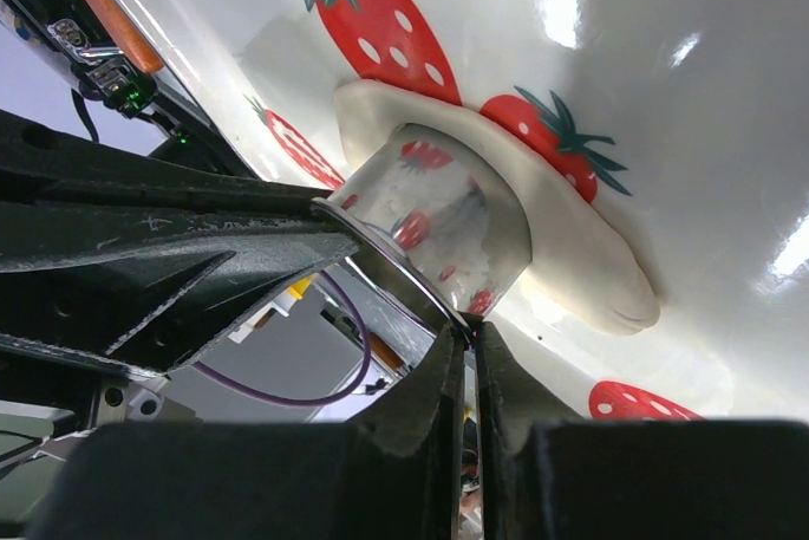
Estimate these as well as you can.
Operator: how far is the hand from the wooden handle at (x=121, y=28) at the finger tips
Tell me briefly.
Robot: The fingertips are 23.0 cm from the wooden handle at (x=121, y=28).
